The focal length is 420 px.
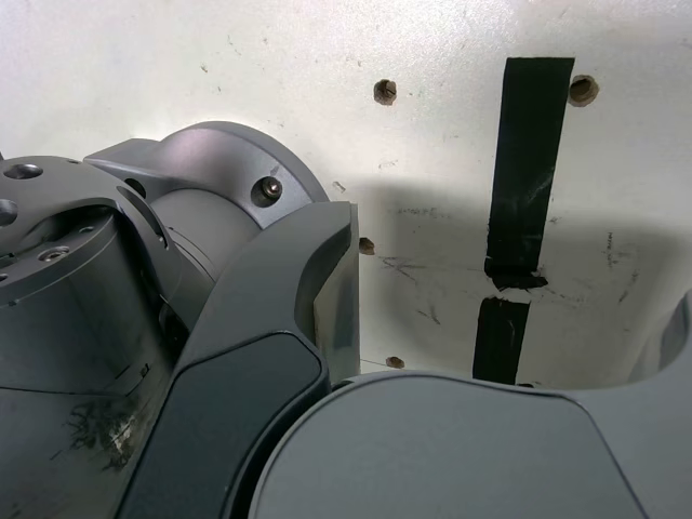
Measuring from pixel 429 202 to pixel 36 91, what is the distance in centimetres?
19.8

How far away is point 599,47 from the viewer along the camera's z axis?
0.12m

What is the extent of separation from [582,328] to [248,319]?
147mm

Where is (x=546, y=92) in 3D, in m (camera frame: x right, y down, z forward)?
(0.063, -0.051, 0.129)

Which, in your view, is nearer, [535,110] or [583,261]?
[535,110]

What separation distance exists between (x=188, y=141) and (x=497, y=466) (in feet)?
0.53

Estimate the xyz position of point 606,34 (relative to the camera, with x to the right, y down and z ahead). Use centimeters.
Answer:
(7.3, -6.3, 11.6)

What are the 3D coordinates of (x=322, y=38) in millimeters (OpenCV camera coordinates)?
(-7, -76, 144)

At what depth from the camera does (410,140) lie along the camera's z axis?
15.2cm

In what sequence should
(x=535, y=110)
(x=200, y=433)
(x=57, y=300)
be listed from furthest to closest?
(x=535, y=110) > (x=57, y=300) > (x=200, y=433)

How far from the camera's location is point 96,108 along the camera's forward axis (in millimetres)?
197

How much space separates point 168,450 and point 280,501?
0.065 feet

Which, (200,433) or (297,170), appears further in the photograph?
(297,170)

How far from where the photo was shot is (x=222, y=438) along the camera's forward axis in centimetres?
6.1

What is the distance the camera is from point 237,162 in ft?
0.55

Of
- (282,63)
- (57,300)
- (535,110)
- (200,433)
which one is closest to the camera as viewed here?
(200,433)

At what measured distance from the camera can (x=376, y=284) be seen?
195mm

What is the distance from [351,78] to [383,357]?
0.444 feet

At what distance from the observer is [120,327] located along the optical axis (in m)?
0.11

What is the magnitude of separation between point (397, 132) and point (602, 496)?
0.13 m

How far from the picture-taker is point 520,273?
16.6 cm

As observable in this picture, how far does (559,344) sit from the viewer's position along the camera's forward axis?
0.18 m

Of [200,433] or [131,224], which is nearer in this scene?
[200,433]
